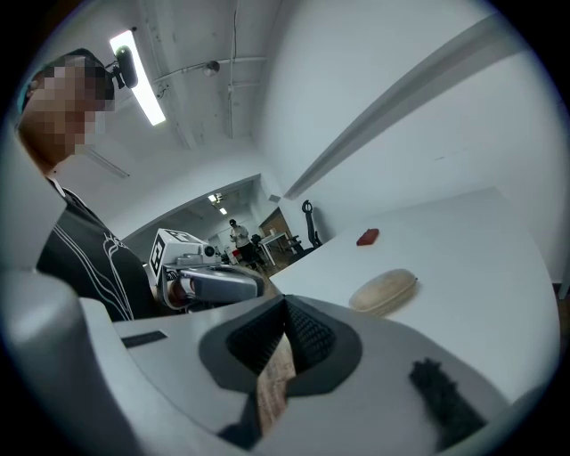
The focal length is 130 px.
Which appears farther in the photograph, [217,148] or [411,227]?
[217,148]

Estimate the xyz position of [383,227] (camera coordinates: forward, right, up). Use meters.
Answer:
(0.689, 0.570, -0.007)

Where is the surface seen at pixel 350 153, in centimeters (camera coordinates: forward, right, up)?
(106.7, 58.4, 66.0)

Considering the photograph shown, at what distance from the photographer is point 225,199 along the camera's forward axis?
4.865 m

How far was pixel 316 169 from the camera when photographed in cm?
156.6

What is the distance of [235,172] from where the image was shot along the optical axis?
231.3cm

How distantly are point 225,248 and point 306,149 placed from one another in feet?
14.841

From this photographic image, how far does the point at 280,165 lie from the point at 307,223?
1.023 m

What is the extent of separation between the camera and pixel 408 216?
62.1 cm

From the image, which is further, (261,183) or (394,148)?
(261,183)

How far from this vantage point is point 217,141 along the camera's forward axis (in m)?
2.256

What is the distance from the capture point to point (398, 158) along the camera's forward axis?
722mm

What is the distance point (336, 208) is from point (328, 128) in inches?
35.19

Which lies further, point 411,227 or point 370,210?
point 370,210

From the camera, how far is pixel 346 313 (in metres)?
0.074

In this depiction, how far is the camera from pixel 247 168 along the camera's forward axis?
2.384m

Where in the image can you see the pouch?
(383, 291)
